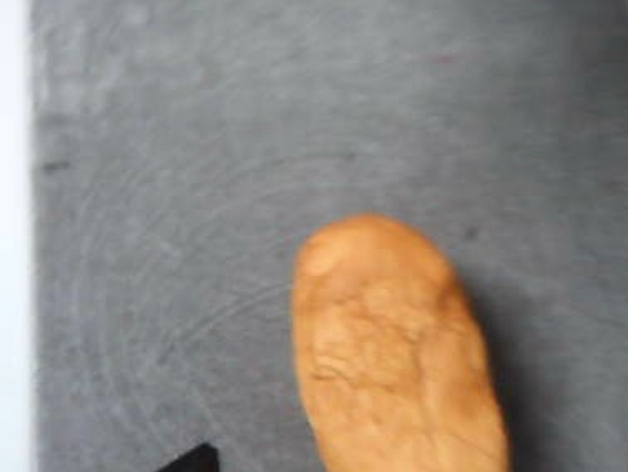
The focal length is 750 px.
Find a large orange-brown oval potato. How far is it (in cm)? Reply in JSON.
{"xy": [391, 364], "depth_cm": 18.7}
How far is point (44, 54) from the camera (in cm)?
27.0
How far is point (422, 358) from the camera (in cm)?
18.6
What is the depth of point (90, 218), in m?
0.249
